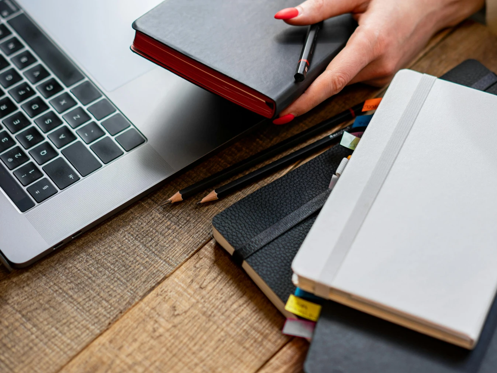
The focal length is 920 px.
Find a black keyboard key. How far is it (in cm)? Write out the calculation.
Location: (46, 50)
Edges: (14, 17), (76, 81)
Span in the image = sqrt((76 - 14)^2 + (81 - 17)^2) = 89 px
Real span ≈ 7.4 cm
Distance = focal length * real span / span in the image = 920 * 7.4 / 89 = 76.5 cm
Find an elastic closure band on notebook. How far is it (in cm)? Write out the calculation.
Location: (373, 186)
Edges: (317, 295), (428, 75)
Span in the image = sqrt((428 - 317)^2 + (295 - 75)^2) = 246 px
Real span ≈ 16.9 cm
Distance = focal length * real span / span in the image = 920 * 16.9 / 246 = 63.2 cm
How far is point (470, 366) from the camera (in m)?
0.568
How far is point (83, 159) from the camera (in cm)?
69.3
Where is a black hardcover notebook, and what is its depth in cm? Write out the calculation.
Location: (303, 195)
Edges: (236, 257), (485, 67)
Span in the image = sqrt((485 - 236)^2 + (257 - 67)^2) = 313 px
Real span ≈ 22.7 cm
Distance = focal length * real span / span in the image = 920 * 22.7 / 313 = 66.7 cm
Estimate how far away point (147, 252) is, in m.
0.666
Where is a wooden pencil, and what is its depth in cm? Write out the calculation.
Location: (264, 156)
Edges: (167, 202), (361, 107)
Span in the image = sqrt((361 - 167)^2 + (202 - 107)^2) = 216 px
Real span ≈ 16.7 cm
Distance = focal length * real span / span in the image = 920 * 16.7 / 216 = 71.1 cm
